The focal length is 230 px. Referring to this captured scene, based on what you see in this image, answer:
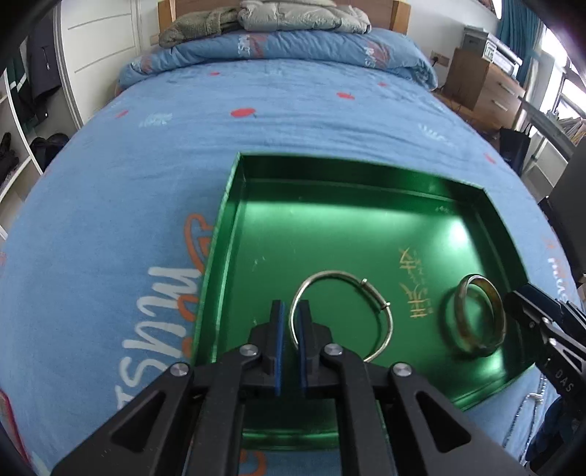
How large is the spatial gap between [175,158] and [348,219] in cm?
22.1

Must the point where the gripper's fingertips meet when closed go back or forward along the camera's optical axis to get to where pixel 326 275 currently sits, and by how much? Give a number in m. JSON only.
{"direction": "forward", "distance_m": 0.031}

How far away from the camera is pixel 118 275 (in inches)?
6.03

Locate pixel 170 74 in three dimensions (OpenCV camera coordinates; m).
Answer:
(-0.482, -0.696, 0.612)

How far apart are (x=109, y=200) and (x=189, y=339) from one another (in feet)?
0.679

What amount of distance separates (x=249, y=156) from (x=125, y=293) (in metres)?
0.163

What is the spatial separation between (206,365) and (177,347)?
0.079 m

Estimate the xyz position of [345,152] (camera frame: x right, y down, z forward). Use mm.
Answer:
(71, -121, 266)

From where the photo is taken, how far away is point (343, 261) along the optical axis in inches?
6.73

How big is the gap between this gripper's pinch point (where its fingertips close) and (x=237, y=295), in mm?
43

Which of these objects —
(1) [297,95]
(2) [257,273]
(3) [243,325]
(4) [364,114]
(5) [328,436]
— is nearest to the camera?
(5) [328,436]

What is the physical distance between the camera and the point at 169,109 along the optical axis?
1.163 feet

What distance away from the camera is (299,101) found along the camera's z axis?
0.367 meters

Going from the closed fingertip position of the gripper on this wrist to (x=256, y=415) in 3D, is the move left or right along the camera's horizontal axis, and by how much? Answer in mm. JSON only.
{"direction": "left", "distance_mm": 20}

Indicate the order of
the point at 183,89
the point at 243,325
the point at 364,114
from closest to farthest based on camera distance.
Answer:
the point at 243,325
the point at 364,114
the point at 183,89

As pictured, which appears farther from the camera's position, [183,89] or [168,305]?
[183,89]

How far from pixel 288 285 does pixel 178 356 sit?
0.304 feet

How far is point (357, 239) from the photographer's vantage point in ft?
0.605

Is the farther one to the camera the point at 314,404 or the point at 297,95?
the point at 297,95

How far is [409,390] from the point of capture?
0.049 m

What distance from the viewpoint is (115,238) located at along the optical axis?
0.174 meters

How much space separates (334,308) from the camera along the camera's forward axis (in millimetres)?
150

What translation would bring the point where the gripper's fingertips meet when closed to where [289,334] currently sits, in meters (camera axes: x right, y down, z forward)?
(0.000, 0.019, 0.001)

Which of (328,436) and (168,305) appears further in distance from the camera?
(168,305)

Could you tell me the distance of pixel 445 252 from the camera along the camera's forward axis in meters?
0.182

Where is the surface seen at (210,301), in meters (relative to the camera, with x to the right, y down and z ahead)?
(-0.048, 0.032, 0.125)

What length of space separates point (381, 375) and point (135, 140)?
43.2 cm
